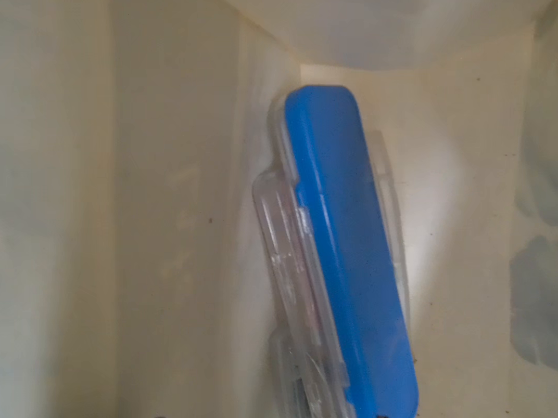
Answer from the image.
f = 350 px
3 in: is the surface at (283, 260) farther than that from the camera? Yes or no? Yes.
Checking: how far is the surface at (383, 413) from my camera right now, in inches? About 5.6 in.
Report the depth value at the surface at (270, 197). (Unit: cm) About 14.3 cm.
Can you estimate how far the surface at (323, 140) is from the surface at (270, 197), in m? About 0.030 m.
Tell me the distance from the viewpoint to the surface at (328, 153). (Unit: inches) About 5.5 in.
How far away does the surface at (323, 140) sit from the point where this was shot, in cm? About 13.7 cm.
